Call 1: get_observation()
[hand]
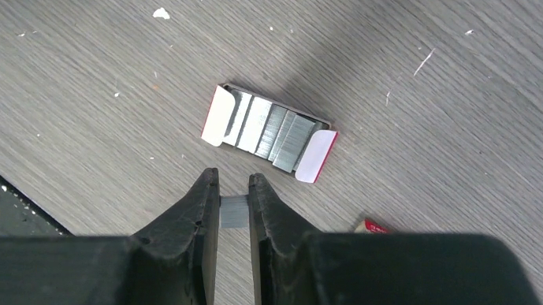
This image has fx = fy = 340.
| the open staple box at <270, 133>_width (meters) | 0.035 |
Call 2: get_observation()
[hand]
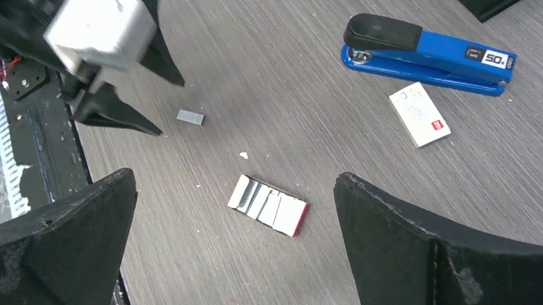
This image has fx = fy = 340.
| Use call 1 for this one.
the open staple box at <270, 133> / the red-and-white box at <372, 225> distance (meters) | 0.090 |
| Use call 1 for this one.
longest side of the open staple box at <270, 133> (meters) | 0.075 |
